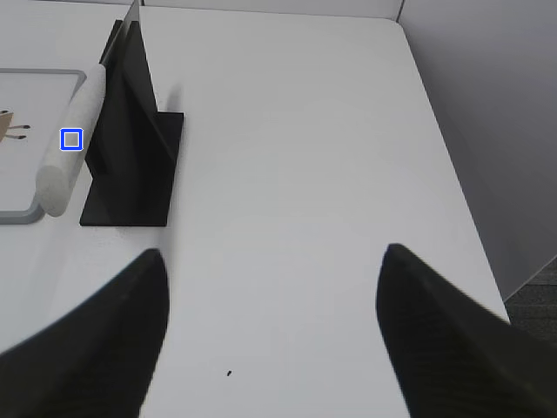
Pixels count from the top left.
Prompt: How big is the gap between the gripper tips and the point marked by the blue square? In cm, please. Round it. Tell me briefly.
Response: The point marked by the blue square is 20 cm away.

